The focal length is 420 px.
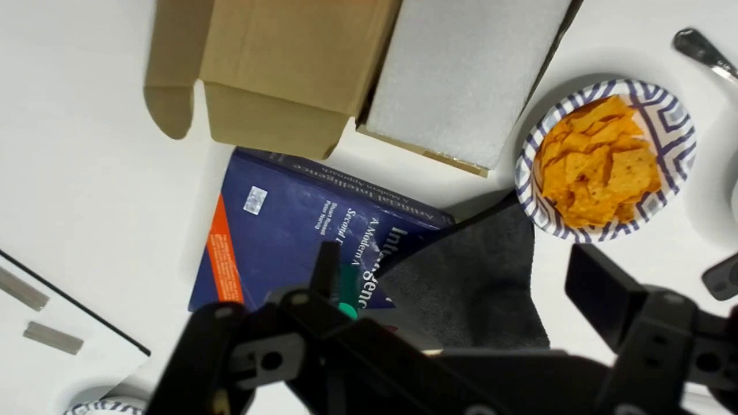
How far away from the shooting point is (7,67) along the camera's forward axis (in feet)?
1.22

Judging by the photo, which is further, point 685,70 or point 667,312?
point 685,70

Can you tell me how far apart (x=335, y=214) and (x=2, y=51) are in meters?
0.32

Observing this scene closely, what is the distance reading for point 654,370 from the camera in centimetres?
8.1

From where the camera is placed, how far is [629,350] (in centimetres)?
8.8

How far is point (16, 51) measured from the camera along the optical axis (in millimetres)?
366

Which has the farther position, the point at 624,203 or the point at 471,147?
the point at 624,203

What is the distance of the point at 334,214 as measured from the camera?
0.39m

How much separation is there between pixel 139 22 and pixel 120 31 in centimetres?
2.0

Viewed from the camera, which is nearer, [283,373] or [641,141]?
[283,373]

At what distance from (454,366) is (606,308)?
2.85 inches

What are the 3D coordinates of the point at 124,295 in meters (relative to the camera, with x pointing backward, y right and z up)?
(-0.485, -0.283, -0.099)

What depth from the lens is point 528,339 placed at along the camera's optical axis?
14.79 inches

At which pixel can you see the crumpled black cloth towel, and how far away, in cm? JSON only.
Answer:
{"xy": [475, 282], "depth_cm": 39.8}

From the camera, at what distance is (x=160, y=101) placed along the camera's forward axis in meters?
0.28

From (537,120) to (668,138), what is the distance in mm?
113

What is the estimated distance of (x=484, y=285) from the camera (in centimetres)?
40.0

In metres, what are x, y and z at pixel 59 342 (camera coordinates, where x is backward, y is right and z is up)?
(-0.523, -0.386, -0.164)
